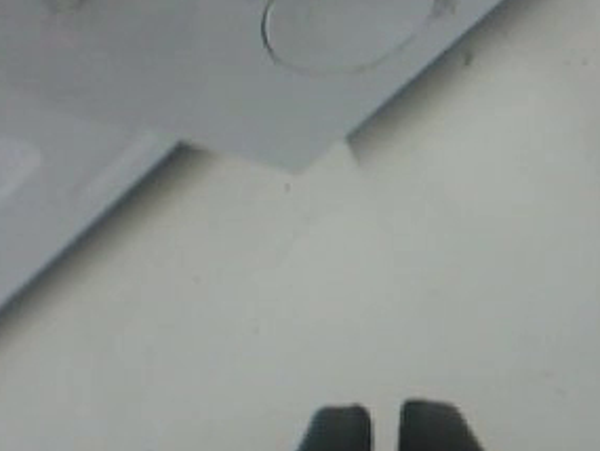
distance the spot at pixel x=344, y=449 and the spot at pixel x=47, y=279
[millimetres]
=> 247 millimetres.
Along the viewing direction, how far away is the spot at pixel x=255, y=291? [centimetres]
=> 27.0 centimetres.
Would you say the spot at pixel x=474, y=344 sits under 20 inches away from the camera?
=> Yes.
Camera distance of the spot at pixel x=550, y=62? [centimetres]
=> 22.0 centimetres.
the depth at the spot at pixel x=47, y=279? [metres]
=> 0.336 metres.
